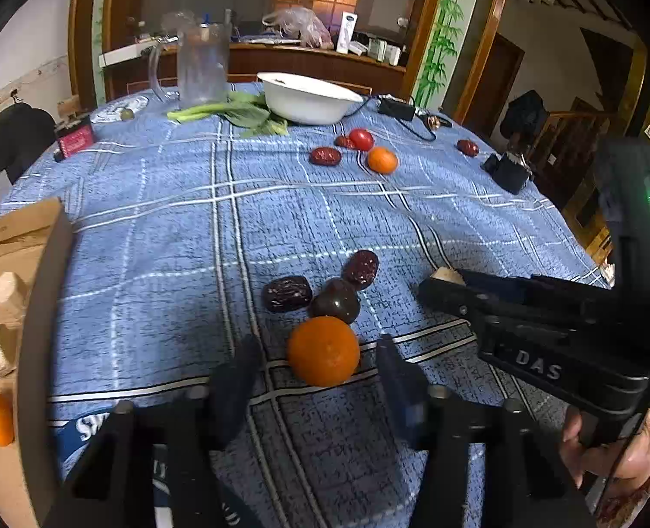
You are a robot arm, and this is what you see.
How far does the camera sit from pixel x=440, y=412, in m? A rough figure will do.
Depth: 0.06 meters.
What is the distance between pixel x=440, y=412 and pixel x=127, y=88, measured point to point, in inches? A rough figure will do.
That's roughly 51 inches.
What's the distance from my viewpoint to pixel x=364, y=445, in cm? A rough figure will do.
Estimated at 10 centimeters.
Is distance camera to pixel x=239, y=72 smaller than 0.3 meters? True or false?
False.
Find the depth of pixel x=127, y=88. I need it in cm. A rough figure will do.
Roughly 68 centimeters from the viewpoint.
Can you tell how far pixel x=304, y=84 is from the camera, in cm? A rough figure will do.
35 centimeters, roughly.
